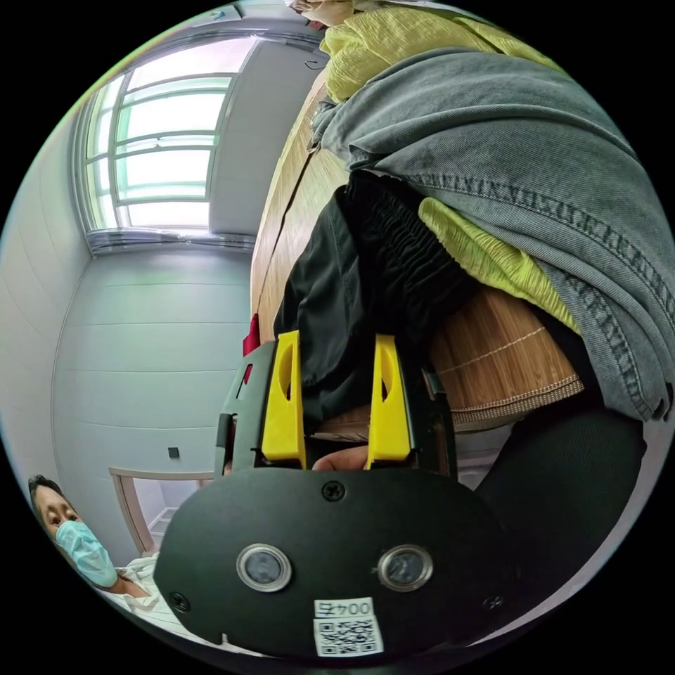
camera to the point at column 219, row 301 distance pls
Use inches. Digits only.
84.0
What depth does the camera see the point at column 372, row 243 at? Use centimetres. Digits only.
17.2
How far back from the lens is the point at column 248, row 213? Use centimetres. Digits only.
195.3
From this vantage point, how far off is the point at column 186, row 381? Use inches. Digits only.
64.2
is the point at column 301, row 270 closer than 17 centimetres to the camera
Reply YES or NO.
NO
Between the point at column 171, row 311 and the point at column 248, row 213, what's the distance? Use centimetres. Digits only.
149.5
